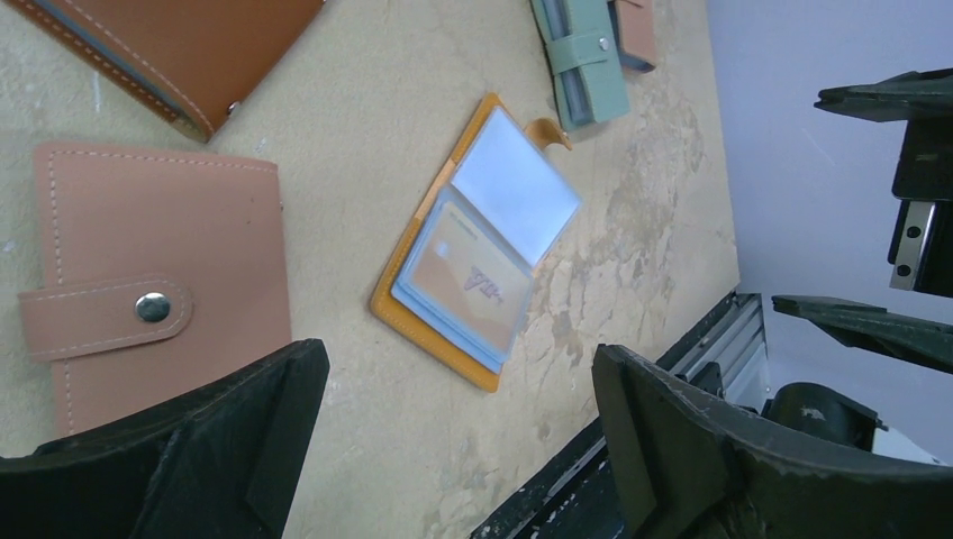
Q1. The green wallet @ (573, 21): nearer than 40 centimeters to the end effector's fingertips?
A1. yes

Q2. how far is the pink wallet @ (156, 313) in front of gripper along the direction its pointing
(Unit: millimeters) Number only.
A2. 14

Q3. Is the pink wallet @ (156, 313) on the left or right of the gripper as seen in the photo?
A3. left

